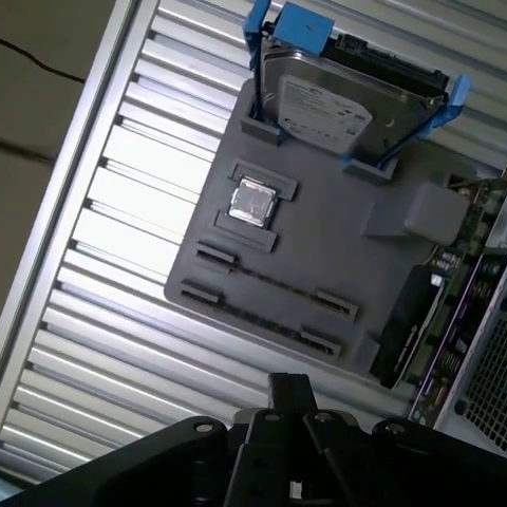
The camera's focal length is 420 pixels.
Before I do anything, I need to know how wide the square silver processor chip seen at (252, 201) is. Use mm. approx. 35 mm
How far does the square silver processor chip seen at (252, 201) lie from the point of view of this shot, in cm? approx. 34.9 cm
